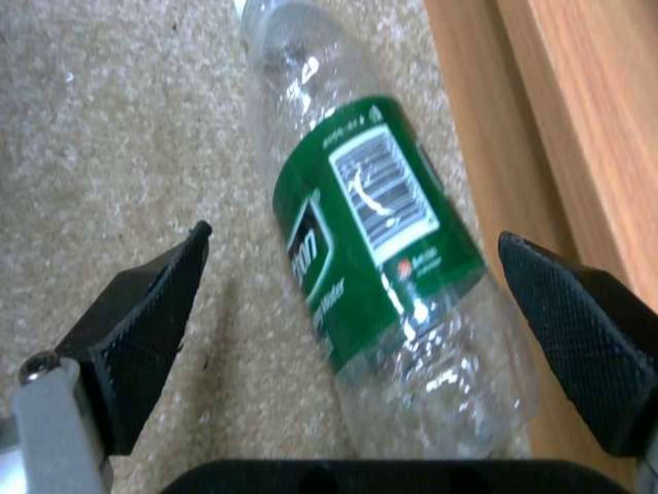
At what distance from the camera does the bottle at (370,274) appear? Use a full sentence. From the lens, the bottle at (370,274) is about 9.5 centimetres away.
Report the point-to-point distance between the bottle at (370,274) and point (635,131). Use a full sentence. The real-world distance between the bottle at (370,274) and point (635,131) is approximately 11.2 centimetres.
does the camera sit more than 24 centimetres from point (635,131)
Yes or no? No
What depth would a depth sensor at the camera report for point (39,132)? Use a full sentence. Along the camera's viewing axis, point (39,132) is 14.2 centimetres out.
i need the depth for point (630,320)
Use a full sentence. In camera coordinates, point (630,320) has a depth of 7.5 centimetres.
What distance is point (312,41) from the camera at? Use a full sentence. The z-distance from the camera to point (312,41) is 12.4 centimetres.
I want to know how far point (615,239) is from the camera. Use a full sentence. Point (615,239) sits 10.4 centimetres from the camera.
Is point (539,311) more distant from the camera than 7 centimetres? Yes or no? Yes
